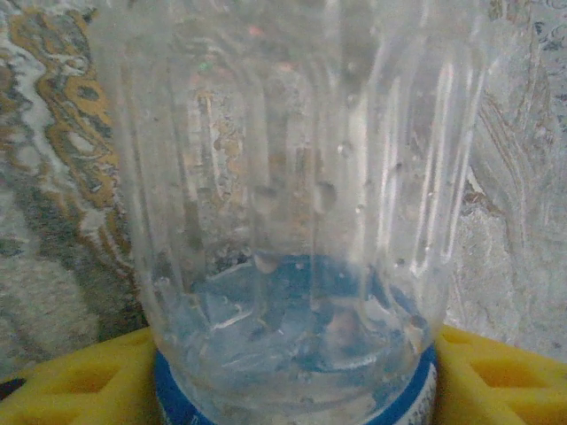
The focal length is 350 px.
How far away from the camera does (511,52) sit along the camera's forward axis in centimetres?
19.9

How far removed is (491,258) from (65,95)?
0.27 meters

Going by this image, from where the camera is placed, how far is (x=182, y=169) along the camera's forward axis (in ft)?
0.26

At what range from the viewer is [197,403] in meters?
0.06

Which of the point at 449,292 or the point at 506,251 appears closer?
the point at 449,292

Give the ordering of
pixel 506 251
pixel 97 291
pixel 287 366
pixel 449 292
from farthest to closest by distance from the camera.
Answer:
1. pixel 506 251
2. pixel 449 292
3. pixel 97 291
4. pixel 287 366

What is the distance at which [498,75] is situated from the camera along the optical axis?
193mm

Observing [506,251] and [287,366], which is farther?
[506,251]

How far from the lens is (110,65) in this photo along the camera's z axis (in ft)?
0.24

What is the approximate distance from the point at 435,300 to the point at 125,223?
0.597 ft

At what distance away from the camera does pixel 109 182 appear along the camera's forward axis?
78mm

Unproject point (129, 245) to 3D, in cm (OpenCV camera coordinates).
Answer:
(-3.8, 0.8, 8.4)

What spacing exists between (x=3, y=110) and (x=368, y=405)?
86 millimetres

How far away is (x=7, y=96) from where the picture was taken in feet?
0.21

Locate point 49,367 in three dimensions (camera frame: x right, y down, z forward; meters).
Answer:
(-0.047, 0.031, 0.068)

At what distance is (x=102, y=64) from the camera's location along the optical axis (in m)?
0.07

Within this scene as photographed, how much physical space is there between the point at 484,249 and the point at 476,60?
4.97 inches
